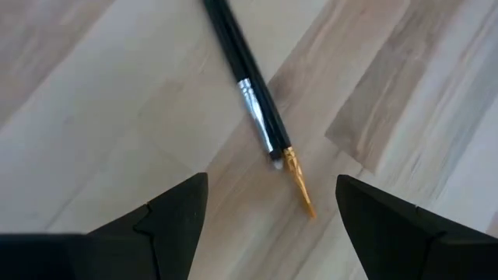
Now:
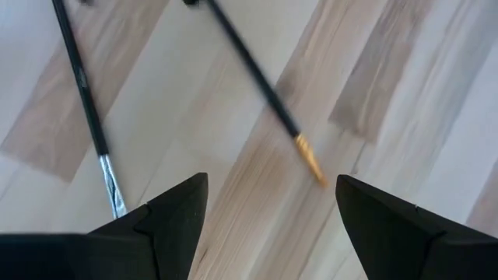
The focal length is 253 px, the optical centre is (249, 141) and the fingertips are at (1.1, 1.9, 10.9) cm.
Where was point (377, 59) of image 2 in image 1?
[387, 74]
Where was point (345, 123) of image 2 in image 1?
[342, 142]
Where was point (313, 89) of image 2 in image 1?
[312, 95]
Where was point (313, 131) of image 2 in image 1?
[306, 145]
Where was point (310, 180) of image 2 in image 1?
[294, 203]
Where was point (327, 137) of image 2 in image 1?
[321, 155]
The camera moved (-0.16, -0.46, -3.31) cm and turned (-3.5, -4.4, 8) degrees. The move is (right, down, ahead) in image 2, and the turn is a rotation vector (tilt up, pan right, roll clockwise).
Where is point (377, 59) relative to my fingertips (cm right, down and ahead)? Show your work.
Same point in image 1: (387, 74)
Lens distortion: small
Without the rotation = (387, 74) rotated by (3.5, 4.4, -8) degrees = (404, 32)
Shift in x = 404 - 377 = 27 px
Pixels from centre = 404 - 249 = 155 px
Depth = (focal length × move right - pixels from centre × move ahead) / shift = (253 × (-0.16) - 155 × (-3.31)) / 27 = (-40.48 - (-513.05)) / 27 = 472.57 / 27 = 17.5 cm
Right of the camera = (x - centre x) × depth / focal length = (377 - 249) × 17.5 / 253 = 8.9 cm
Down from the camera = (y - centre y) × depth / focal length = (59 - 141) × 17.5 / 253 = -5.7 cm
From the fingertips = (right, down, depth) - fingertips = (8.9, -5.7, 17.5) - (1.1, 1.9, 10.9) = (7.8, -7.6, 6.6) cm
Between the fingers? no
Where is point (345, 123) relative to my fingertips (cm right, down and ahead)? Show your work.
Same point in image 1: (342, 142)
Lens distortion: small
Without the rotation = (342, 142) rotated by (3.5, 4.4, -8) degrees = (363, 112)
Shift in x = 363 - 345 = 18 px
Pixels from centre = 363 - 249 = 114 px
Depth = (focal length × move right - pixels from centre × move ahead) / shift = (253 × (-0.16) - 114 × (-3.31)) / 18 = (-40.48 - (-377.34)) / 18 = 336.86 / 18 = 18.7 cm
Right of the camera = (x - centre x) × depth / focal length = (345 - 249) × 18.7 / 253 = 7.1 cm
Down from the camera = (y - centre y) × depth / focal length = (123 - 141) × 18.7 / 253 = -1.3 cm
From the fingertips = (right, down, depth) - fingertips = (7.1, -1.3, 18.7) - (1.1, 1.9, 10.9) = (6.0, -3.2, 7.8) cm
Between the fingers? no
